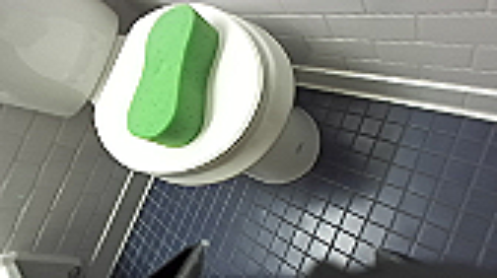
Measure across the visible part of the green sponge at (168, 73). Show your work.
Real size ≈ 10.3 cm
Edges: (146, 67), (206, 83)
Apparent size = √((206 − 146)² + (83 − 67)²) = 62 px
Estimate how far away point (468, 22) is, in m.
0.376
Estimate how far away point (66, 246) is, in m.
0.967
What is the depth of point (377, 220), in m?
0.644
